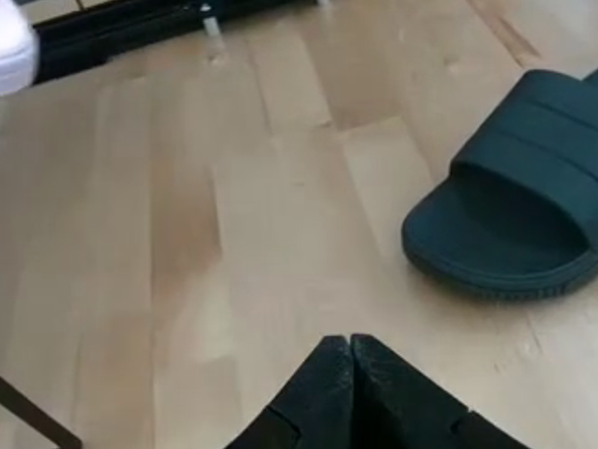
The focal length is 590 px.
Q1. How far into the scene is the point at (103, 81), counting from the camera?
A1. About 0.545 m

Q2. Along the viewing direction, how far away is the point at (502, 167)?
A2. About 0.300 m

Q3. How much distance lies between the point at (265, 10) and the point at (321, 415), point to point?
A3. About 0.538 m

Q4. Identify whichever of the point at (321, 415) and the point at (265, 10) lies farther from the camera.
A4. The point at (265, 10)

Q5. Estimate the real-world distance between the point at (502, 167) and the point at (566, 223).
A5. About 0.041 m

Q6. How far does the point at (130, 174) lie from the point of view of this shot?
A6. About 0.444 m

